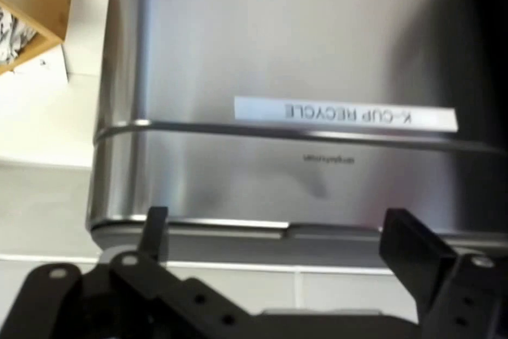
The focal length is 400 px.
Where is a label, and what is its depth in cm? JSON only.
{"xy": [254, 108], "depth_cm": 20.2}
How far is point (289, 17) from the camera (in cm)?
22.1
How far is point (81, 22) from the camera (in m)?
0.368
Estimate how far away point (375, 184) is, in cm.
19.8
